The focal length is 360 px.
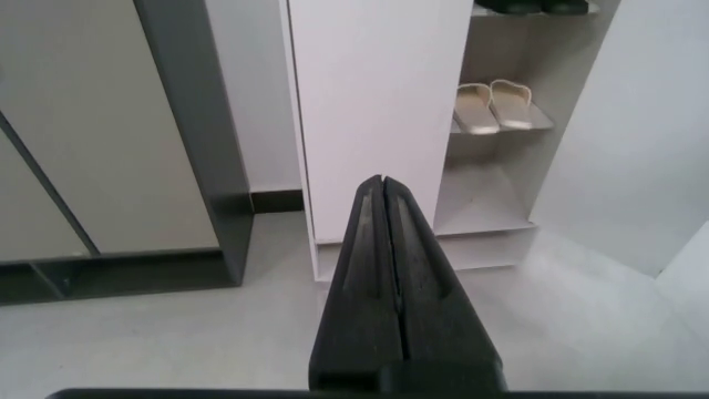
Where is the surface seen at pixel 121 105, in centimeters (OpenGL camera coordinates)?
(-32.0, 13.8, -49.8)

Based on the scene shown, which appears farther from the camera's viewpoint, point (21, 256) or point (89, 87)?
point (21, 256)

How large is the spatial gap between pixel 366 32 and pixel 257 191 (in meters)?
0.56

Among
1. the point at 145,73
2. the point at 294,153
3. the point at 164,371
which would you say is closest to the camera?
the point at 145,73

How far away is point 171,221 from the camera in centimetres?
63.7

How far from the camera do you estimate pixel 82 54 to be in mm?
453

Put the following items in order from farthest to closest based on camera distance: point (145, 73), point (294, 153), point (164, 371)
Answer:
point (294, 153) → point (164, 371) → point (145, 73)

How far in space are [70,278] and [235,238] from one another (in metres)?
0.34

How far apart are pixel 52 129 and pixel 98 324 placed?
41.2 centimetres

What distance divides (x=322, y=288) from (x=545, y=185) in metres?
0.49

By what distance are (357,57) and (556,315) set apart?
0.64 meters

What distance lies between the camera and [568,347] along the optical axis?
2.251ft

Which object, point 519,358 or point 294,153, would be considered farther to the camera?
point 294,153

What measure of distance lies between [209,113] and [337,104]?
26.9 cm

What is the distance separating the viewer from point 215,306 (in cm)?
74.5

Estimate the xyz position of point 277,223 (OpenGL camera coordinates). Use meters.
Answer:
(-0.190, -0.047, -0.923)

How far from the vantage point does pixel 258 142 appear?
839mm

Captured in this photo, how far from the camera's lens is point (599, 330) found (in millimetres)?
710

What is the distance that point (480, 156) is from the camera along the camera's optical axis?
890mm

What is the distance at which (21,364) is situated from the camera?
0.67 m

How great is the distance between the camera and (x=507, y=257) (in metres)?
0.79

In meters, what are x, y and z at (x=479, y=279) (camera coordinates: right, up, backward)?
(0.280, -0.165, -0.795)

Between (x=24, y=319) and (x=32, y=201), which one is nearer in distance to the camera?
(x=32, y=201)
